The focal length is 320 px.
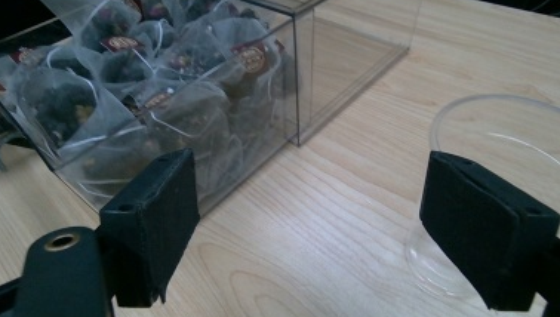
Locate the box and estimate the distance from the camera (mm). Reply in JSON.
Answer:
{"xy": [214, 92], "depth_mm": 176}

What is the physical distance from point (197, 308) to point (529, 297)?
161 mm

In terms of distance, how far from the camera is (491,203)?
7.3 cm

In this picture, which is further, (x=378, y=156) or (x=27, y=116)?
(x=378, y=156)

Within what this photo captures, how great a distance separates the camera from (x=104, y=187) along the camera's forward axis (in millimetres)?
150

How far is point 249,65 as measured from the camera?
19.1 cm

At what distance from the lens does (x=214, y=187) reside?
8.39 inches

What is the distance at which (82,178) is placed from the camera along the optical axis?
0.449 ft

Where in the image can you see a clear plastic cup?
(514,148)

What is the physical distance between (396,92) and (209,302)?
0.785 ft

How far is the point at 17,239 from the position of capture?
0.22 m

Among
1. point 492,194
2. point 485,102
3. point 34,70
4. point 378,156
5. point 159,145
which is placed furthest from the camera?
point 485,102

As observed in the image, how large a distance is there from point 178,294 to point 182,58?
13.7cm

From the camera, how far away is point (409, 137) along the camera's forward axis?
10.31 inches

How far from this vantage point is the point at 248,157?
228 mm

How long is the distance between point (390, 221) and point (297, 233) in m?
0.06

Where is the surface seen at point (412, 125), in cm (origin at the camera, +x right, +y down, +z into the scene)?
(11.2, -2.8, 27.1)

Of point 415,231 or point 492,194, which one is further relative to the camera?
point 415,231

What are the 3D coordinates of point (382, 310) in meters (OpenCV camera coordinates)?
(0.057, 0.083, 0.175)
